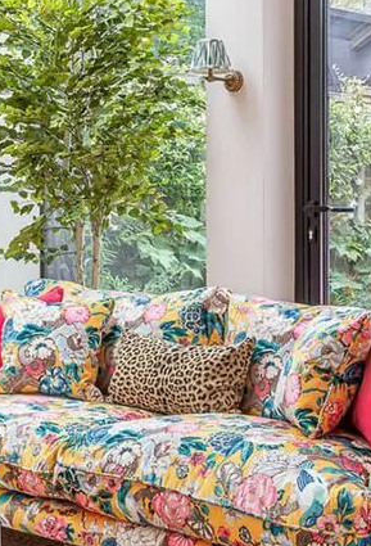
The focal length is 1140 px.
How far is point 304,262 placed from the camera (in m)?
4.99

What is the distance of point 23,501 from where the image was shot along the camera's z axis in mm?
3638

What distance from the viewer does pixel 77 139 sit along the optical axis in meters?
5.06

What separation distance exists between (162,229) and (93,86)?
0.73 metres

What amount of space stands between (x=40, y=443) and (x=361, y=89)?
2.15 m

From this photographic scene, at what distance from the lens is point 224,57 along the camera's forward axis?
4898 mm

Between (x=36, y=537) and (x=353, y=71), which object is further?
(x=353, y=71)

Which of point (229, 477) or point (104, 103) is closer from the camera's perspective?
point (229, 477)

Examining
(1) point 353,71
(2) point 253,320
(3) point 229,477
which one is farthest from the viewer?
(1) point 353,71

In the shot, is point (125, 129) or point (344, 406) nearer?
point (344, 406)

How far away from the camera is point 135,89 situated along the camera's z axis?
510 centimetres

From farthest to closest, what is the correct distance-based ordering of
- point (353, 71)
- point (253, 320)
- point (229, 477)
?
point (353, 71) → point (253, 320) → point (229, 477)

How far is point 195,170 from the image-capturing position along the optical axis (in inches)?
215

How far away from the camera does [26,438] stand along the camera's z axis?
11.8ft

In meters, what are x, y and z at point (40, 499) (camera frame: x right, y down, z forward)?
(-0.46, 0.71, 3.60)

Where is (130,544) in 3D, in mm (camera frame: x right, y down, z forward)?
(-161, 789, 3340)

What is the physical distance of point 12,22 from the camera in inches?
197

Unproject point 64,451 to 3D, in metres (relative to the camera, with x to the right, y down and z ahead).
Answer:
(-0.37, 0.55, 3.49)

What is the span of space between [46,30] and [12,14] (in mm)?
190

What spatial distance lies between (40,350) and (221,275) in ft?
3.95

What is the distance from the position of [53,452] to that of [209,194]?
1.95m

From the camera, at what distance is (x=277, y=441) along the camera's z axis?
3.25m

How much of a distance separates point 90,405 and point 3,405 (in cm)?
30
